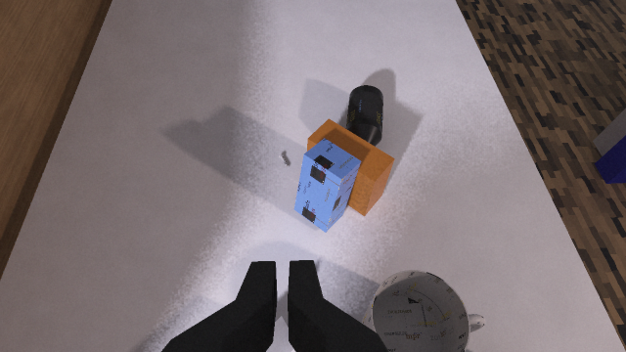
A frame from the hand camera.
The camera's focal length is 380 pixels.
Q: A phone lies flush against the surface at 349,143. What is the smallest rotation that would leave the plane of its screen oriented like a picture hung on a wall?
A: around 90°
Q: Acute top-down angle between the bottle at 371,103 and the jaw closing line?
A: around 81°
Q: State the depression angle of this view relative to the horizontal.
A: around 56°
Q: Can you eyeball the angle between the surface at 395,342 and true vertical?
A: around 90°
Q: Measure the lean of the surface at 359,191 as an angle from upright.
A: around 0°
